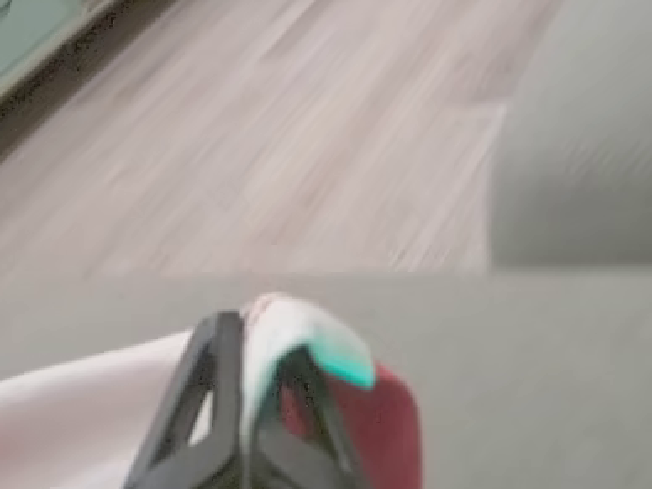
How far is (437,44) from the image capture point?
4.840 feet

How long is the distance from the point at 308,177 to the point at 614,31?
2.756ft

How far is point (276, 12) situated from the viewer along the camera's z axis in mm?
2054

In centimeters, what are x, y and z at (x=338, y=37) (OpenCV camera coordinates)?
(2.2, -42.5, 173.2)

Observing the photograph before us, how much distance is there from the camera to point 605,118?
448 millimetres

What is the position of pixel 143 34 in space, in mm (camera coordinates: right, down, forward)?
(-563, -646, 2525)

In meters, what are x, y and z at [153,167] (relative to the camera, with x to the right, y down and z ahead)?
(-0.347, -0.155, 1.640)

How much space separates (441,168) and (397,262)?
0.19 meters

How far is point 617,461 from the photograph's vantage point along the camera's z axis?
0.780 ft

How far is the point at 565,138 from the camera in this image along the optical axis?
0.46 m

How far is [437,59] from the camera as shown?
1.43 meters

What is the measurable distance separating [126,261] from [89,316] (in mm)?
928

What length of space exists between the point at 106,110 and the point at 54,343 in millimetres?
1745

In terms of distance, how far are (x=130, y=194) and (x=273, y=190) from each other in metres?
0.40

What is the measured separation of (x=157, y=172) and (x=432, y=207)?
709mm

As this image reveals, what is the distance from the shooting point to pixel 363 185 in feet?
3.98

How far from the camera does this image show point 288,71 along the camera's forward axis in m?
1.72

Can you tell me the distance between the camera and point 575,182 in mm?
451
